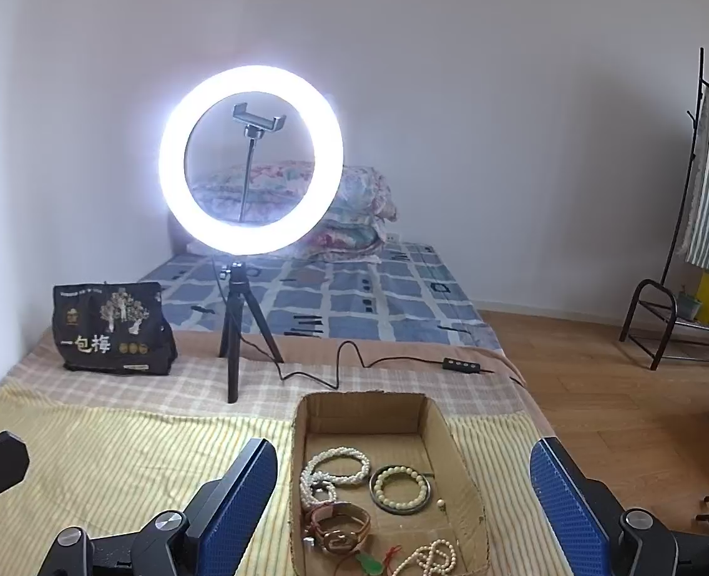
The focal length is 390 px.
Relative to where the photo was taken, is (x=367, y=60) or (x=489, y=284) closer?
(x=367, y=60)

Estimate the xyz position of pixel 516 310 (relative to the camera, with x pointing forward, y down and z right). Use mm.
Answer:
(1866, 104, 835)

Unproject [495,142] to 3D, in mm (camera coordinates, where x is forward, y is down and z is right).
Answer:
(1596, -686, 619)

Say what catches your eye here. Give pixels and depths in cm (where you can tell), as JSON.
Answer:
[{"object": "round bead bracelet", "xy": [402, 489]}, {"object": "small bead string", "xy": [427, 558]}, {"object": "red cord", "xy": [392, 553]}, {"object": "white pearl strand", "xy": [334, 467]}, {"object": "striped yellow cloth", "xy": [100, 461], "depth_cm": 37.1}, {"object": "pink band", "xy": [340, 527]}]

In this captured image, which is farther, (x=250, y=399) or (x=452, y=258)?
(x=452, y=258)

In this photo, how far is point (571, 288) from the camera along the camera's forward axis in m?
1.811

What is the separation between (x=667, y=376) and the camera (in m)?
1.318

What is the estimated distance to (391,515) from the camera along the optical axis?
349 mm

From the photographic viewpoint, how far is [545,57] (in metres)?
1.432

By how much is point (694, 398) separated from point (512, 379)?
1312 millimetres

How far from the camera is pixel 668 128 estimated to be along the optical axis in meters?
1.458

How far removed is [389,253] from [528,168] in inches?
32.05

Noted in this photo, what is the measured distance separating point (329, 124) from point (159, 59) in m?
0.909

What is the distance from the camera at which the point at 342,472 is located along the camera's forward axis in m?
0.405

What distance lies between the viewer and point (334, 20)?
1.437 metres

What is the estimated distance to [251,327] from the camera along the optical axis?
0.805 m

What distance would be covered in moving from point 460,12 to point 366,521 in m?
1.907

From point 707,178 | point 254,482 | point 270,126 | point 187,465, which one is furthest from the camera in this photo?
point 707,178
